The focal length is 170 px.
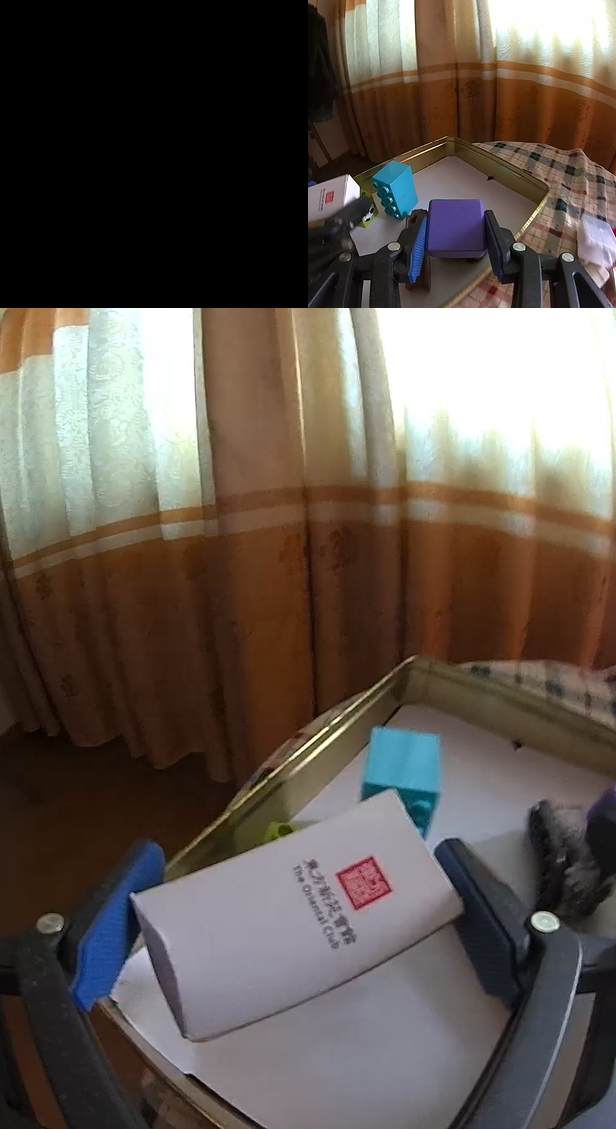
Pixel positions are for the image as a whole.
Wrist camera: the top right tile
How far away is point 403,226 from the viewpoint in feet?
0.60

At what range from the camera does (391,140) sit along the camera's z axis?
1047 mm

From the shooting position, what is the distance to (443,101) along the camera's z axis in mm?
672

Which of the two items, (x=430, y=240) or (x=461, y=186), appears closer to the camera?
(x=430, y=240)

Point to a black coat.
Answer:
(308, 65)

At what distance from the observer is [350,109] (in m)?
1.18

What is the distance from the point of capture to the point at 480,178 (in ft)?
0.87

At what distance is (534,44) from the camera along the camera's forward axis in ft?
1.50

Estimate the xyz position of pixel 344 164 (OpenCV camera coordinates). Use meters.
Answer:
(-1.164, 0.075, 1.375)

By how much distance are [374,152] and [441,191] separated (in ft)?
4.16

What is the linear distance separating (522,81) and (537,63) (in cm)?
9.0

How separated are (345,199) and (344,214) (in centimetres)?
2.3

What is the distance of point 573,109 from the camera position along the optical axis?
0.47 meters

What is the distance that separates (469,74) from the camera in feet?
2.05

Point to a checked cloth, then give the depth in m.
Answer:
(589, 180), 0.255 m

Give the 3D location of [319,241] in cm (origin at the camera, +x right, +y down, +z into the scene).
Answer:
(-8.5, 4.9, 6.2)

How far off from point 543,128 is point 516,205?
432 mm

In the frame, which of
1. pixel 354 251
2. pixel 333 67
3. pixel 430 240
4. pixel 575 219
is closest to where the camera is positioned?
pixel 354 251
